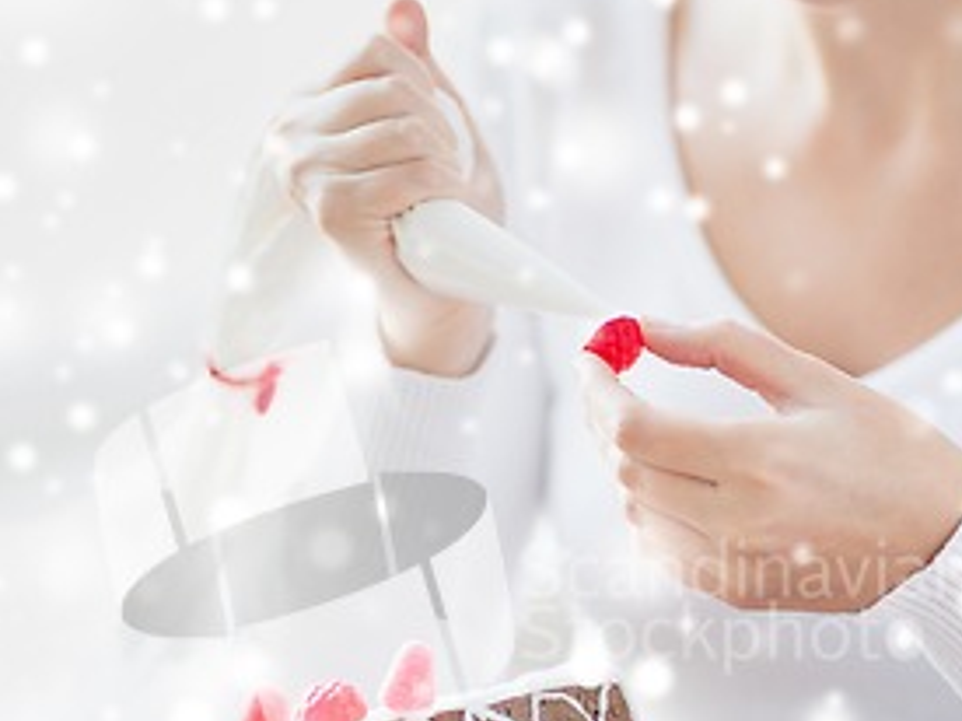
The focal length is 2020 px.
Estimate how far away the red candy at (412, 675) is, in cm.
84.6
